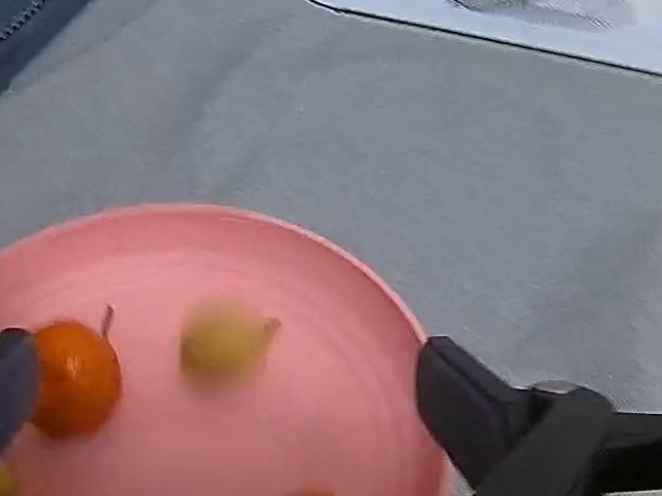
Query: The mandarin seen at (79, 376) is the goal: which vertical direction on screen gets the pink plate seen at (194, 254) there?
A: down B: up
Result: A
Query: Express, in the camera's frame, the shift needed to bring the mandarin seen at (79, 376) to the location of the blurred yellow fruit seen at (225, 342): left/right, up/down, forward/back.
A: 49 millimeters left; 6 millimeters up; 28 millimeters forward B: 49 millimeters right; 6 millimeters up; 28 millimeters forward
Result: B
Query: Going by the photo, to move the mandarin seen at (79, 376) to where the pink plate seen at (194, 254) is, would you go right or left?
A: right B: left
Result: A
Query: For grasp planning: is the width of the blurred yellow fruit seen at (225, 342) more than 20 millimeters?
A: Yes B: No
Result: A
